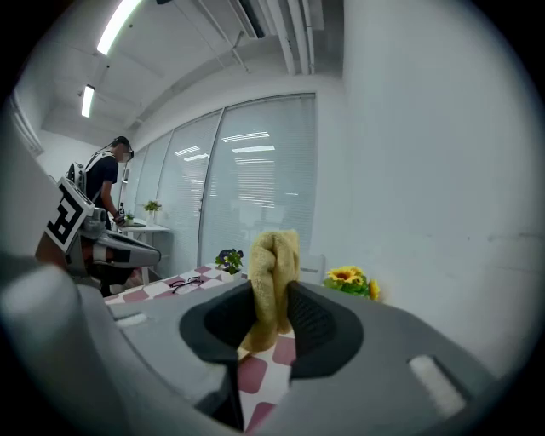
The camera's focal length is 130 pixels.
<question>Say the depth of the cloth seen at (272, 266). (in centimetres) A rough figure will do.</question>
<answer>10</answer>
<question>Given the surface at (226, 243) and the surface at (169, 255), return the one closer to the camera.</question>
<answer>surface at (226, 243)</answer>
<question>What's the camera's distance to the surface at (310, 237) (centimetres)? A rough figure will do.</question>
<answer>92</answer>
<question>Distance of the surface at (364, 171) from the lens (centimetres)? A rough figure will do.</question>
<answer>60</answer>
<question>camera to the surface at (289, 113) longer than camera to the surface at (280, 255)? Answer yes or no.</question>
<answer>Yes</answer>
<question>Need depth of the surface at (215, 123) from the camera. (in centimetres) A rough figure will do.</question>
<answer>129</answer>
